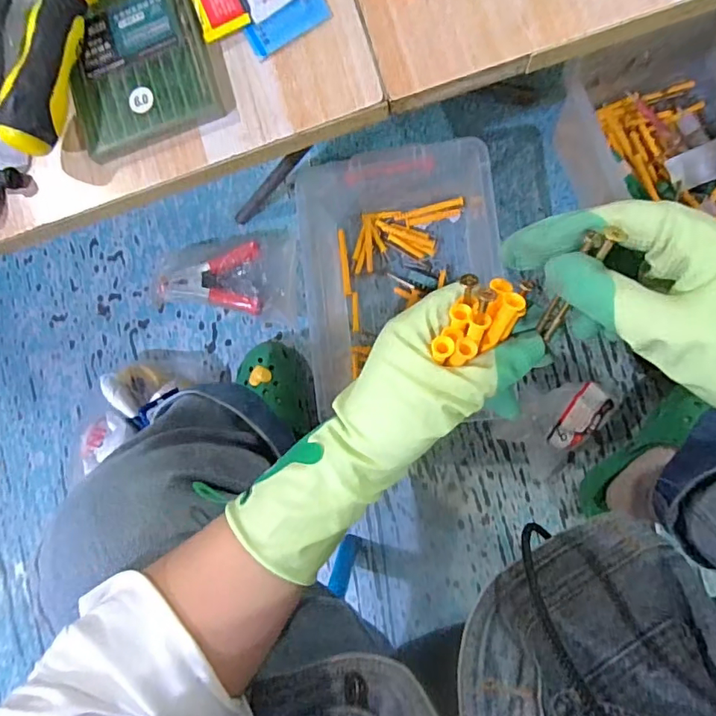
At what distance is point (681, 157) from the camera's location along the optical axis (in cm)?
66.4

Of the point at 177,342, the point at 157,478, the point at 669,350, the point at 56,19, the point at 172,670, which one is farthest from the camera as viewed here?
the point at 177,342

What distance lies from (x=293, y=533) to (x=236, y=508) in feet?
0.12

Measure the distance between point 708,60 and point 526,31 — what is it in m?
0.56

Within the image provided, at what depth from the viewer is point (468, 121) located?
74.6 cm

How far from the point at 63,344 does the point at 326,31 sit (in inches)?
28.69

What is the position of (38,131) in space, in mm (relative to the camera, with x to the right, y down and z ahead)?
(-179, -126, 282)

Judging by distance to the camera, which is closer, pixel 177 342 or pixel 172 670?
pixel 172 670

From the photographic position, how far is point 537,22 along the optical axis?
0.28 m

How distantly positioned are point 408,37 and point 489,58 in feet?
0.15

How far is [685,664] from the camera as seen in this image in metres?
0.29

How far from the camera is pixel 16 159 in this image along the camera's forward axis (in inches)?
12.19

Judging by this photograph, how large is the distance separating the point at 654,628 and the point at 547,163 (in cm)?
60.8

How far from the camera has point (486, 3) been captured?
0.29 metres

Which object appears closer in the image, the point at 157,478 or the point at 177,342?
the point at 157,478

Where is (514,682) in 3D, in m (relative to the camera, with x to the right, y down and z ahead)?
(0.067, 0.140, 0.221)

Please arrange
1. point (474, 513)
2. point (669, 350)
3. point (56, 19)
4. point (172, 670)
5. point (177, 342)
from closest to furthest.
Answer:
1. point (669, 350)
2. point (172, 670)
3. point (56, 19)
4. point (474, 513)
5. point (177, 342)

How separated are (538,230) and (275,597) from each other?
228 mm

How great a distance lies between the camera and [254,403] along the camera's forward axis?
583 mm

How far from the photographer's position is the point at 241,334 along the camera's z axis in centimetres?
78.9

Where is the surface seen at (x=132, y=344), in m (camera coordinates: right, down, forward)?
(-0.364, -0.022, 0.815)

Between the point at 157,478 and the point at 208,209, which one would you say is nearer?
the point at 157,478

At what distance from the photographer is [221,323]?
793 mm
